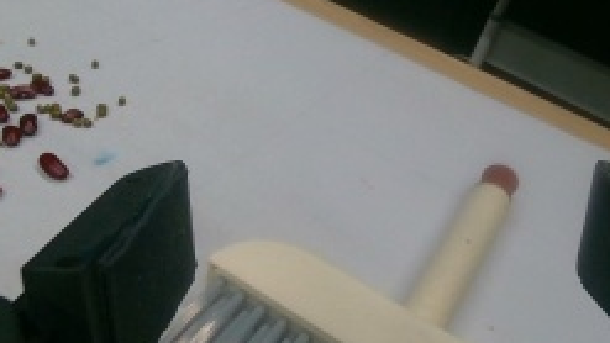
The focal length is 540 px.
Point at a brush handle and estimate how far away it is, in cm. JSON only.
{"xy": [443, 287], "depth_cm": 25.3}
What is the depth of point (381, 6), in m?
1.939
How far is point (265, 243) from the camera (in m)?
0.233
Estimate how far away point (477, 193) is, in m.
0.319
